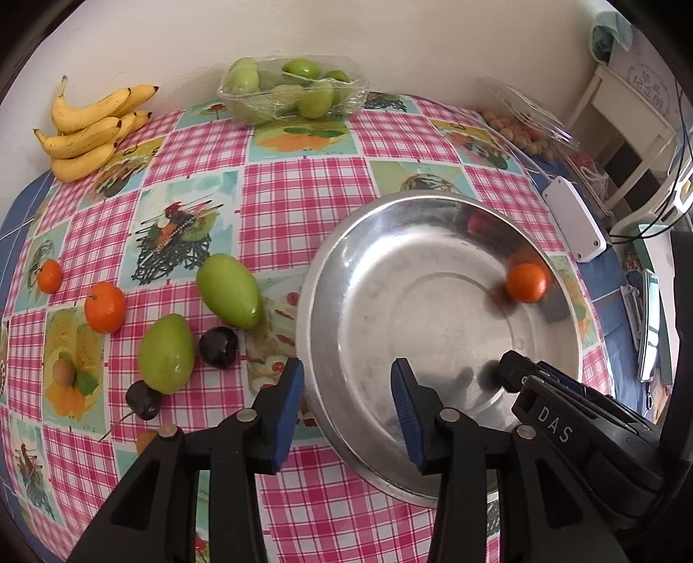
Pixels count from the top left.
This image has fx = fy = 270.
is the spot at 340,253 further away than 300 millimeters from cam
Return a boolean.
False
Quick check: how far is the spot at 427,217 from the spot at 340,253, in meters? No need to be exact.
About 0.09 meters.
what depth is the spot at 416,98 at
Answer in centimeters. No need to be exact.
About 34 centimeters.
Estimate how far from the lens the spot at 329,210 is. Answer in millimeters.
About 219 millimeters.
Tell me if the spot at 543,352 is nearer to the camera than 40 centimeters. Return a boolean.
True
